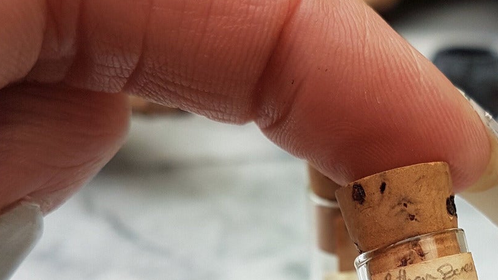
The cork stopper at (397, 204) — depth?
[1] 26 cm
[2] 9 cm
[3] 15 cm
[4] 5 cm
[3]
